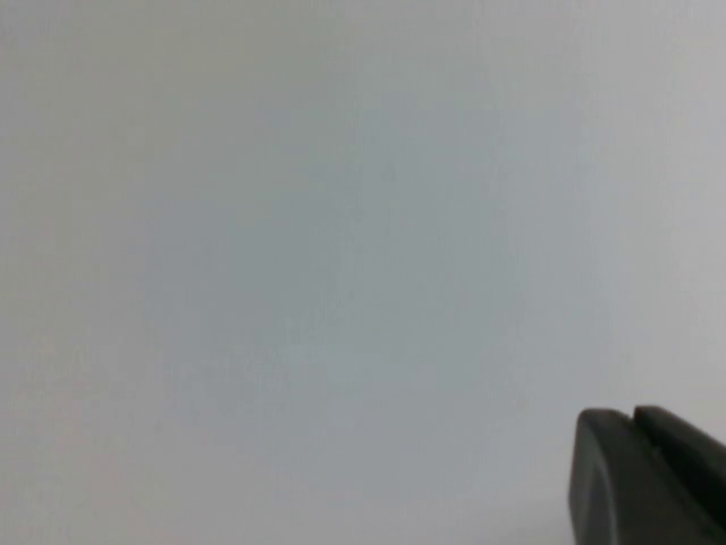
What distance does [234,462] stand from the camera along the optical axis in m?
0.536

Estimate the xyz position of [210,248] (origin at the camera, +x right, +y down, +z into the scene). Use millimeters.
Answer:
(-117, -27, 539)

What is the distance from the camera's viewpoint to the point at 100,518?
520 mm

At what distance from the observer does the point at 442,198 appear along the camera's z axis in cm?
57.0

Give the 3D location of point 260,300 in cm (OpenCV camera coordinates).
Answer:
(-7.8, 1.5, 54.4)

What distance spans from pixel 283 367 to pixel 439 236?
0.550ft

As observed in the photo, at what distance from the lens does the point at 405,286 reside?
0.565 metres

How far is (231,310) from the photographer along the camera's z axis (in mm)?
541

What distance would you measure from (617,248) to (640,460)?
543 mm

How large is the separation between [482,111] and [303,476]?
1.091 ft

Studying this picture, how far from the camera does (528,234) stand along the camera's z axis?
58.9 centimetres

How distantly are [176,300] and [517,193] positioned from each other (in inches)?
11.61

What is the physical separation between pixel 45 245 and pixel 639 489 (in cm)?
52.3

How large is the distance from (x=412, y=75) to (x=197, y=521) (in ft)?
1.287

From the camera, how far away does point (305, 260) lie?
55.0 centimetres

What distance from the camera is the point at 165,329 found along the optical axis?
0.534 meters

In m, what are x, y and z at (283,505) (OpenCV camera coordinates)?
(-0.059, 0.176, 0.540)

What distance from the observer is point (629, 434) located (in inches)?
3.85
